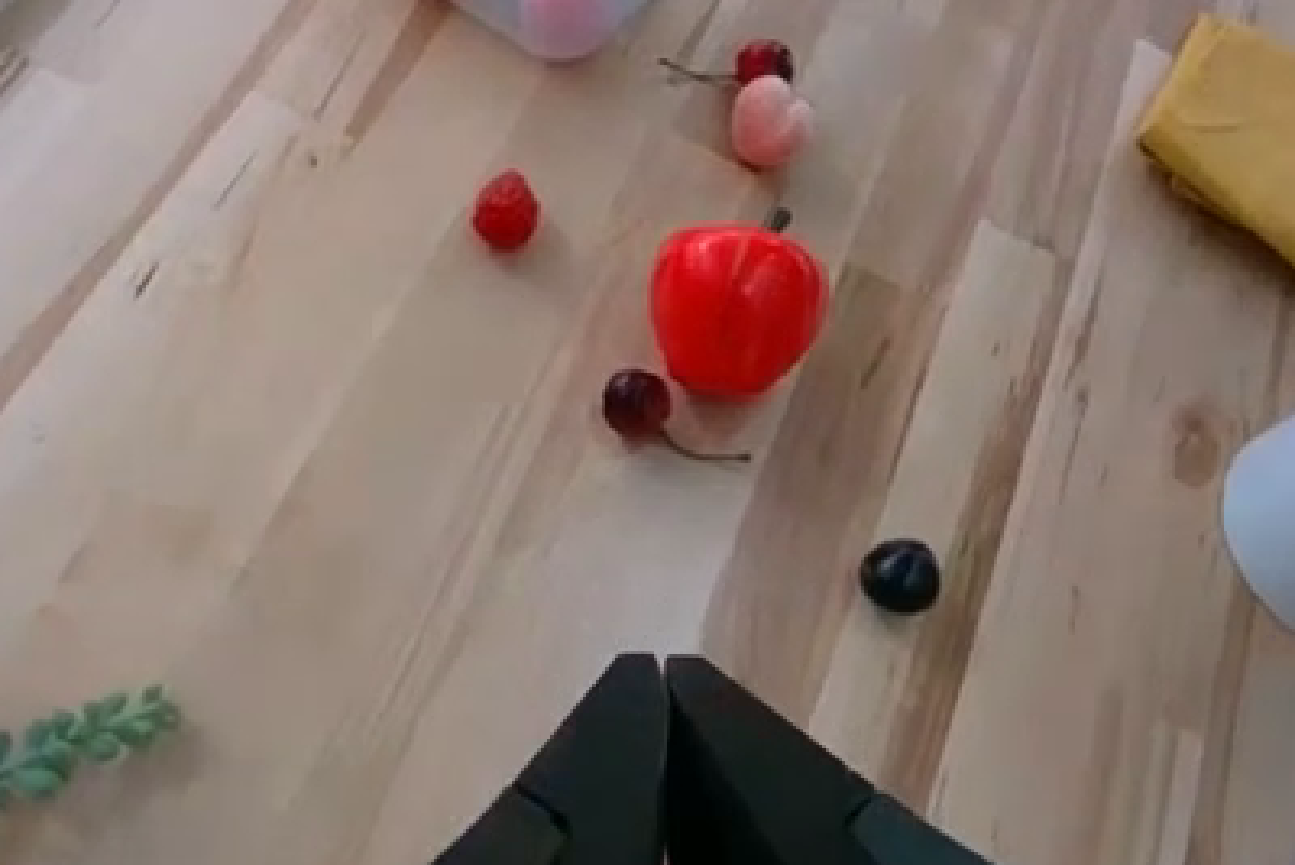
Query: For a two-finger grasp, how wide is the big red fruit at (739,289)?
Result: roughly 5.6 cm
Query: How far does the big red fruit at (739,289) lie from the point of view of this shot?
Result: Its depth is about 32.7 cm.
